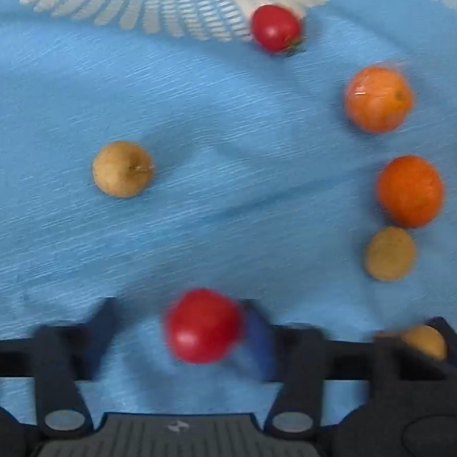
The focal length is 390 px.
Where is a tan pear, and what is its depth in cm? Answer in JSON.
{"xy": [123, 175], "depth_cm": 16.1}
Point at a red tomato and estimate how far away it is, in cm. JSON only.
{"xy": [203, 325], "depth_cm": 12.9}
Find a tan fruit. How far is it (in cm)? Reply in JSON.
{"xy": [390, 254], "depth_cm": 15.8}
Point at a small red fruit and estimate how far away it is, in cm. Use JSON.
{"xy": [275, 27], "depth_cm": 19.4}
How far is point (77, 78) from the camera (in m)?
0.20
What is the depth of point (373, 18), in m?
0.23
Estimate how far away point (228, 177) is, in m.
0.18
